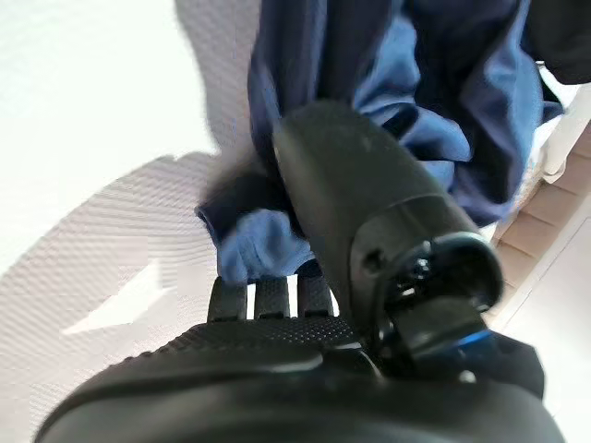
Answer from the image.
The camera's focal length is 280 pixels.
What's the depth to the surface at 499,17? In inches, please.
3.9 inches

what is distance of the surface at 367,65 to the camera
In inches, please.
3.5 inches

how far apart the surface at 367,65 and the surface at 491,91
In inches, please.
2.0 inches

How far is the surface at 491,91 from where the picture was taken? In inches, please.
4.0 inches

